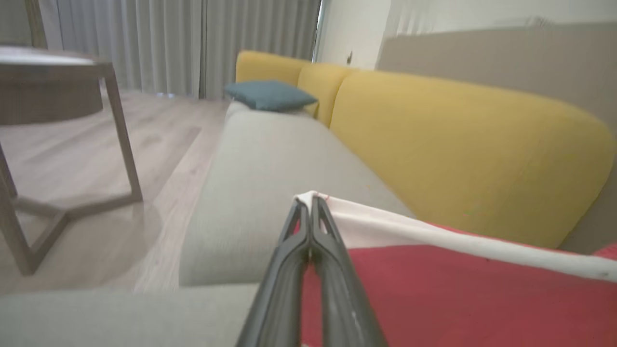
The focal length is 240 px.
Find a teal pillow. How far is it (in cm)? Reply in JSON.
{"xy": [268, 95], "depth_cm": 144.3}
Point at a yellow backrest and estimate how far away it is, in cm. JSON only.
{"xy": [491, 155], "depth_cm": 48.5}
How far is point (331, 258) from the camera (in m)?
0.07
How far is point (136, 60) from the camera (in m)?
2.87
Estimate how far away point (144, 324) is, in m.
0.25
